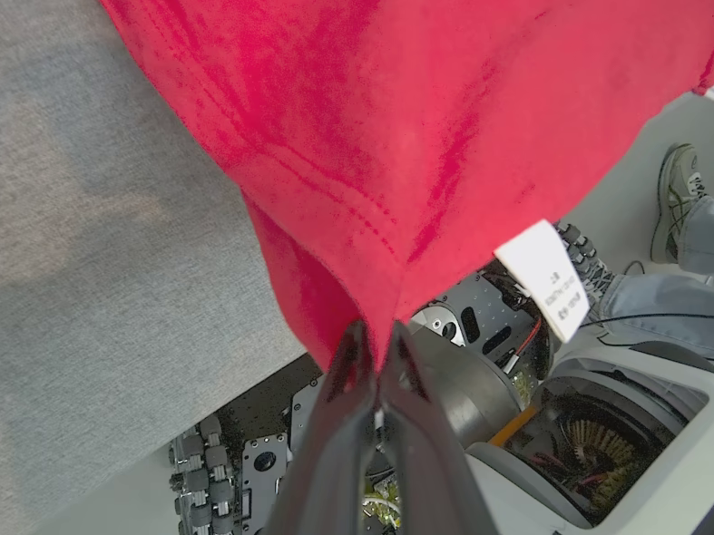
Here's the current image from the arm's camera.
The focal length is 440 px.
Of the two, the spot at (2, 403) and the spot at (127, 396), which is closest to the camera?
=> the spot at (2, 403)
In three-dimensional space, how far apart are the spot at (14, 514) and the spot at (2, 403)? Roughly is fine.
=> 6 cm
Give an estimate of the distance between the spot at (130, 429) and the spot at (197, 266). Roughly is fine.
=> 9 cm
